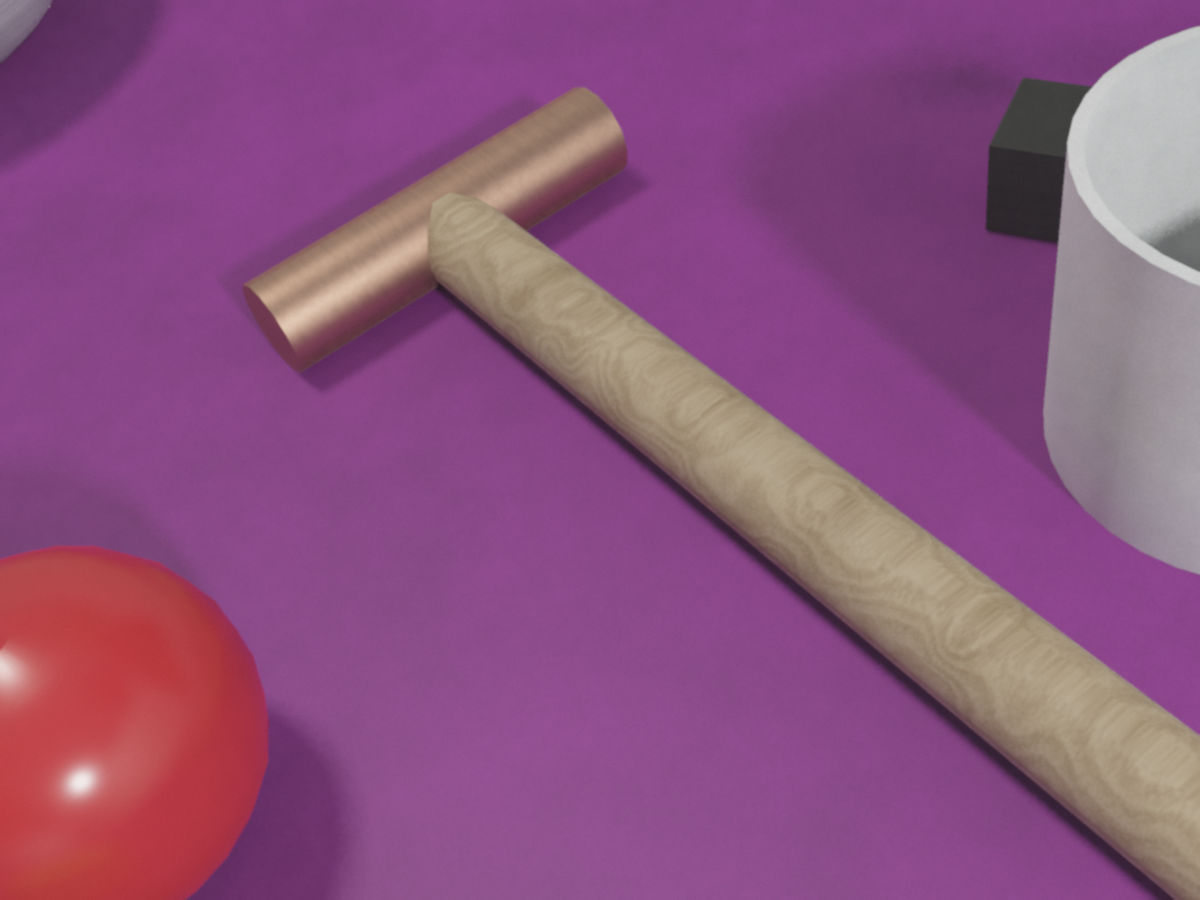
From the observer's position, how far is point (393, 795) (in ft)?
0.97

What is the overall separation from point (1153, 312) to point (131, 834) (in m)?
0.20

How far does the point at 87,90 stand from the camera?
0.50 metres

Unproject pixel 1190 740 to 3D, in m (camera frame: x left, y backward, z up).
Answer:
(-0.102, -0.250, -0.050)

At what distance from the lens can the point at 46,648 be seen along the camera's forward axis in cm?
24.8

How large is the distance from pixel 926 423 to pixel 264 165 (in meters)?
0.23

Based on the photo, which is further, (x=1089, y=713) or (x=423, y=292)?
(x=423, y=292)

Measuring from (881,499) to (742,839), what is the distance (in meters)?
0.07

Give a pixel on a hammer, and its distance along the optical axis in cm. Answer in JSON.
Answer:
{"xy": [748, 472], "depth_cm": 30.6}

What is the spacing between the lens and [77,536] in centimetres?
36.0

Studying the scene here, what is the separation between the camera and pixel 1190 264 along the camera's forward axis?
34.1 centimetres

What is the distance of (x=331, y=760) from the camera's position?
0.30 m

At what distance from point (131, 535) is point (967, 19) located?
287mm

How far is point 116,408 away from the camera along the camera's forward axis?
0.39 meters

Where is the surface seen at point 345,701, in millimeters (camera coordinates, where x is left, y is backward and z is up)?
(55, -314, -55)

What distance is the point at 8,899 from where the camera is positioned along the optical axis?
0.802 ft

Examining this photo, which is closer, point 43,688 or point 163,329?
point 43,688

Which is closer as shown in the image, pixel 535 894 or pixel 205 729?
pixel 205 729
